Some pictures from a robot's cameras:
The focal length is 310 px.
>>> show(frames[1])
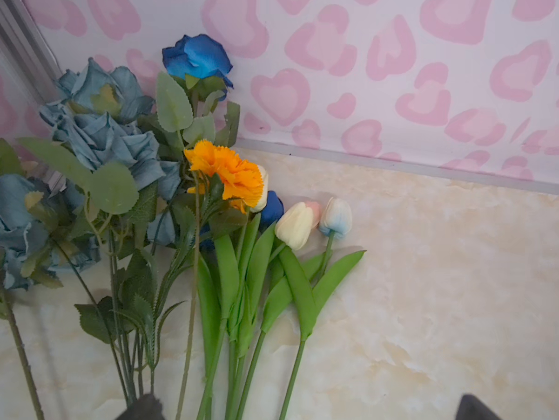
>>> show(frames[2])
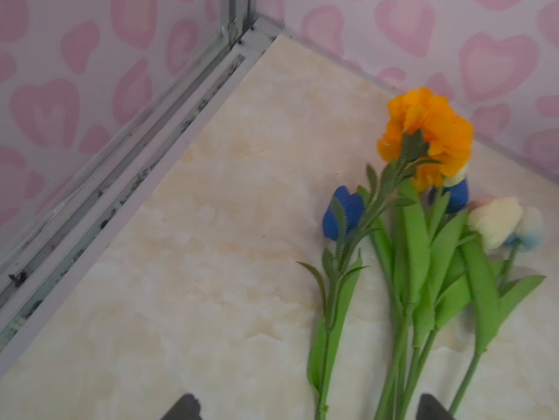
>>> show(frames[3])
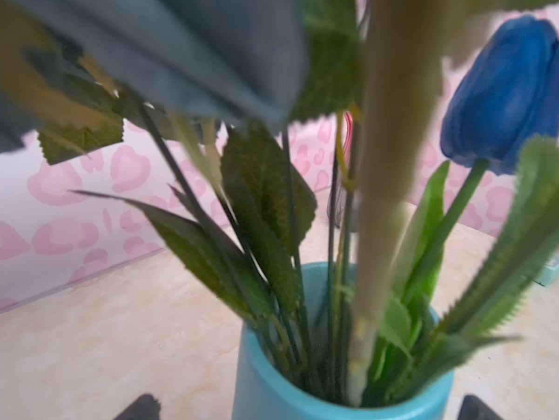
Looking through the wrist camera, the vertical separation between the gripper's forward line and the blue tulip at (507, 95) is 3.1 inches up.
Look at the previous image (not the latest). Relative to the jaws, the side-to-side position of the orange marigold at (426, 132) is 3.7 inches right.
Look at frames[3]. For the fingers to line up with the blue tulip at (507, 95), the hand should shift 2.7 inches right.
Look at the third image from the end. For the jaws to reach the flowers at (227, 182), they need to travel 2.5 inches left, 0.2 inches up and 7.8 inches forward.
